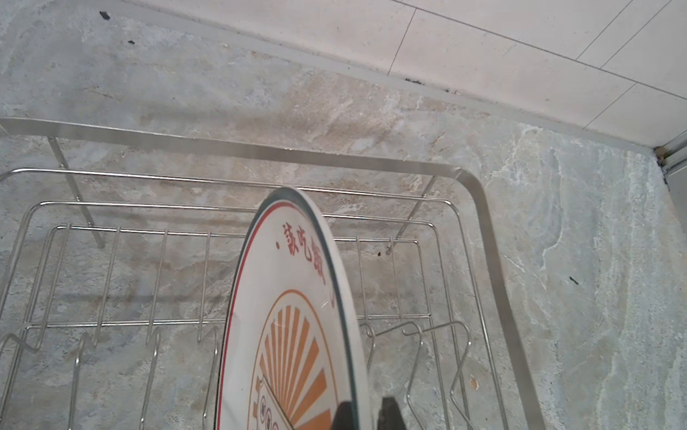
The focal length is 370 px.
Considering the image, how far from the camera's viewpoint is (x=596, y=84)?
463mm

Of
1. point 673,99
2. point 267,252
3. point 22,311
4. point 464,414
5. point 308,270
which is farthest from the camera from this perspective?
point 673,99

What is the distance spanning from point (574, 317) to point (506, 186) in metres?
0.145

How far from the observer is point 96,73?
34.6cm

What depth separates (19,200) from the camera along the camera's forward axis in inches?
11.43

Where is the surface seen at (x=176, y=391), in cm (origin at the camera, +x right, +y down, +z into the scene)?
(-11.5, 11.3, 26.7)

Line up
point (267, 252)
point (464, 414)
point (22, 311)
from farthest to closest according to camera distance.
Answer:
point (464, 414) > point (22, 311) > point (267, 252)

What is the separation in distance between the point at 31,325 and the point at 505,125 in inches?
19.46

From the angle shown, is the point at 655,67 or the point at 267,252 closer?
the point at 267,252

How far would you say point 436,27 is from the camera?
0.411 meters

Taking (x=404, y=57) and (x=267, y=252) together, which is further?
(x=404, y=57)

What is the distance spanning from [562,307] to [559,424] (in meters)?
0.104

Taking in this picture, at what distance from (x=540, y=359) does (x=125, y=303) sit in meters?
0.358

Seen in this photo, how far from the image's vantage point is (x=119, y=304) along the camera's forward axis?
11.02 inches

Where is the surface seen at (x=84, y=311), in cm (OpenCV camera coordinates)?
(-18.1, 6.2, 27.3)

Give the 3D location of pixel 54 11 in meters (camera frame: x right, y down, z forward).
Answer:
(-0.270, -0.179, 0.359)

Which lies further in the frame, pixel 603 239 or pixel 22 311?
pixel 603 239

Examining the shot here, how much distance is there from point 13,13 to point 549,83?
1.902 feet

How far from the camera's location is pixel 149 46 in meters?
0.371

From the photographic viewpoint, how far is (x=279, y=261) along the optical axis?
176 mm

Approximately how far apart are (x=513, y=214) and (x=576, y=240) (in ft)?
0.274

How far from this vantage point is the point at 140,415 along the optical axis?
257mm

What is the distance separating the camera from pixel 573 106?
0.498 meters
